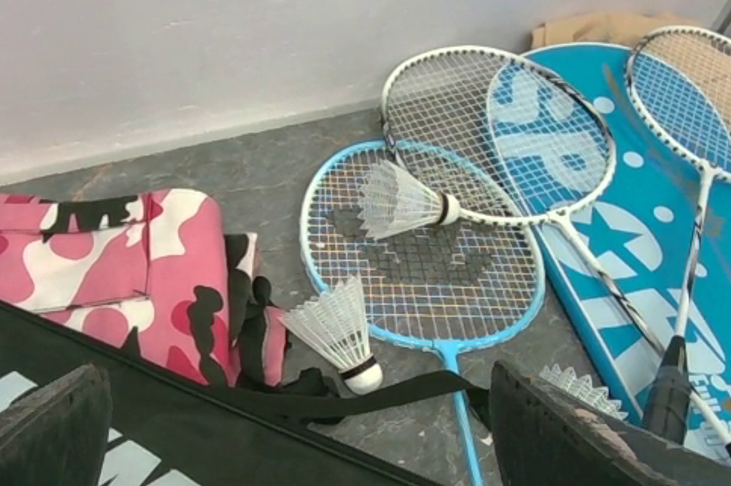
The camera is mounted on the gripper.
Horizontally in the photo, is the path from the shuttlecock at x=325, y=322 to the black racket handle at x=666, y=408 to the right or to the left?

Right

To land on the shuttlecock, should the black racket handle move up or down on screen?

Up

Does pushing the gripper 12 centimetres ahead make its fingertips undershoot the shuttlecock?

Yes

